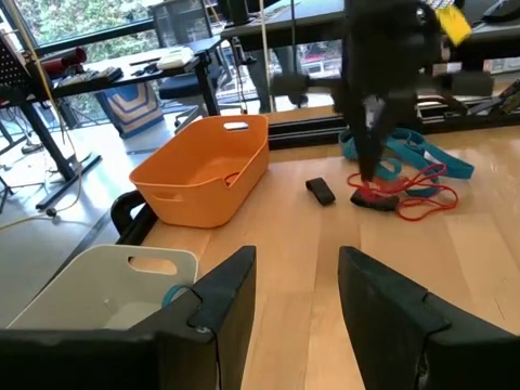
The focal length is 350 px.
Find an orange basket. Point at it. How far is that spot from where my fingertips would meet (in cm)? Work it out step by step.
Where the fingertips would meet: pixel (301, 259), depth ≈ 11.0 cm
Orange basket: pixel (190, 173), depth ≈ 57.4 cm
Forward = object depth - fingertip depth = 57.4 - 11.0 = 46.4 cm
Right of the fingertips ≈ -13.8 cm
Down from the fingertips ≈ -5.9 cm
Distance = sqrt(forward^2 + right^2 + down^2) = sqrt(46.4^2 + (-13.8)^2 + (-5.9)^2) = 48.8 cm
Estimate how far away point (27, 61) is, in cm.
187.2
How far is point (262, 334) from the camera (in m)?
0.315
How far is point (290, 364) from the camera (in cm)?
28.6
